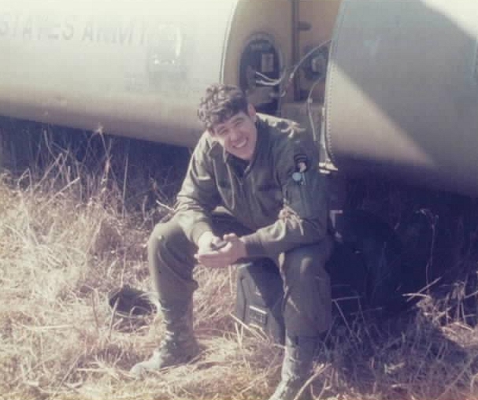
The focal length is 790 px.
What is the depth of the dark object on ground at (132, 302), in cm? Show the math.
Edge pixels: (110, 294), (154, 310)
Real size ~ 22.6 cm
Apparent size = sqrt((154 - 110)**2 + (310 - 294)**2) = 47 px
Depth = focal length * real size / apparent size = 790 * 22.6 / 47 = 379.9 cm
